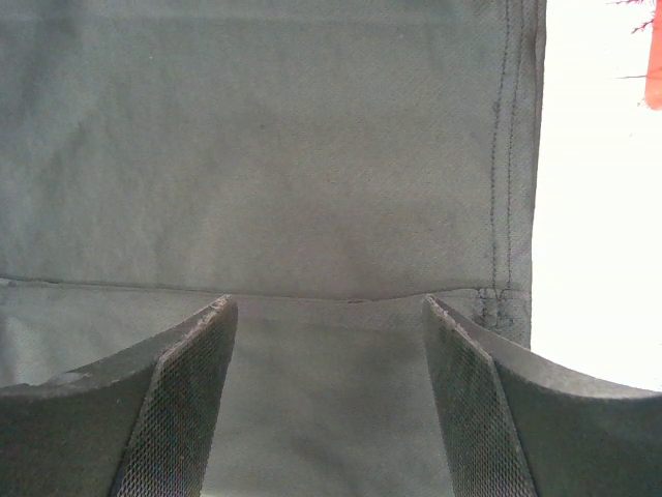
* **point (12,353) distance from viewpoint:** 0.22 m
* **point (32,68) observed depth:** 0.20 m
* **measured depth of point (365,241):** 0.19 m
* **straight-line distance point (258,262) to point (12,353):** 0.15 m
* **point (258,262) depth value:** 0.20 m
* **point (349,275) depth (from camera):** 0.19 m
